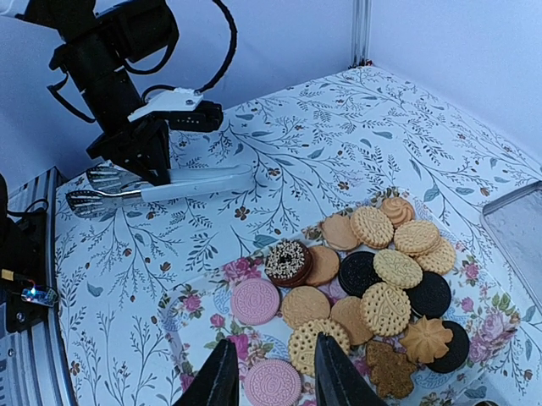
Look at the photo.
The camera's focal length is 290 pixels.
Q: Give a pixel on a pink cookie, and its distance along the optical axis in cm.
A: (273, 387), 19.3 cm
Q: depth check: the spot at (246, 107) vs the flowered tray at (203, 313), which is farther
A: I think the spot at (246, 107).
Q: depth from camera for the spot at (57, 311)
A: 24.8 cm from the camera.
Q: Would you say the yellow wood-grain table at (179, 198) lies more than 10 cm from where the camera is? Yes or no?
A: No yellow wood-grain table in view, so I can't say.
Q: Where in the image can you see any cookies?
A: (385, 271)
